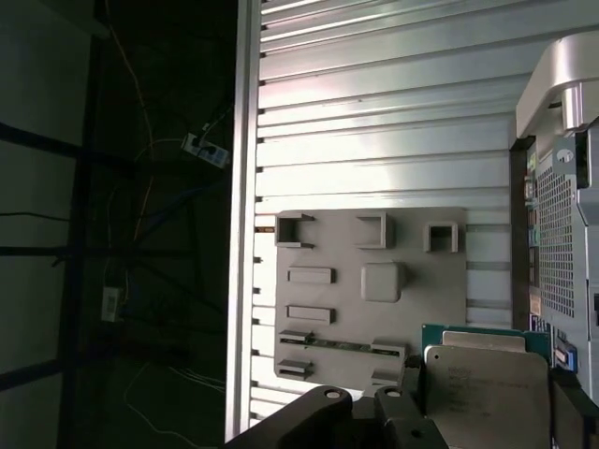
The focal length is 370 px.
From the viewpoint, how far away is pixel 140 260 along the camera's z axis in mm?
1493

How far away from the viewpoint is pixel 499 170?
14.35 inches

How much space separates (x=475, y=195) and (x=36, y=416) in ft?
5.372

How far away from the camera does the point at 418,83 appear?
401 mm

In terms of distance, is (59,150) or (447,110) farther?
(59,150)

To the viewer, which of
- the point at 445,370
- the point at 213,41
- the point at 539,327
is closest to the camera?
the point at 445,370

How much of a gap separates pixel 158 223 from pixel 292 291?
46.43 inches

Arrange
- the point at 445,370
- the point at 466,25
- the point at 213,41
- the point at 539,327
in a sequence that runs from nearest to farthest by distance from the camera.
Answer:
the point at 445,370 → the point at 539,327 → the point at 466,25 → the point at 213,41

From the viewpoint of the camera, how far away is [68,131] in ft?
4.960

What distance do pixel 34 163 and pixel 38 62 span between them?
0.375 meters

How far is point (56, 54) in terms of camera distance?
1429 millimetres

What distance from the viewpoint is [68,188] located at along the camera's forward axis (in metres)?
1.555

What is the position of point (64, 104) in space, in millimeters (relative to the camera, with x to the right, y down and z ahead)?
(-939, -512, 1475)

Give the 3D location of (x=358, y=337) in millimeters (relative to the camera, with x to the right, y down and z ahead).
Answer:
(66, 114, 399)

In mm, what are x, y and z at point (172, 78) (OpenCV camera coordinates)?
(-499, -613, 1470)

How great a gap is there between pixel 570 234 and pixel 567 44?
116 millimetres

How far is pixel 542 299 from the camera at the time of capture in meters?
0.294

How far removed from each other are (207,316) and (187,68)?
3.148ft

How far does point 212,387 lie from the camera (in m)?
1.318

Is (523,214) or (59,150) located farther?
(59,150)

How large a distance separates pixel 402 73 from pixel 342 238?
195 millimetres

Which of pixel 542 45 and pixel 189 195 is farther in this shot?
pixel 189 195

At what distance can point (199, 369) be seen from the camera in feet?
4.415
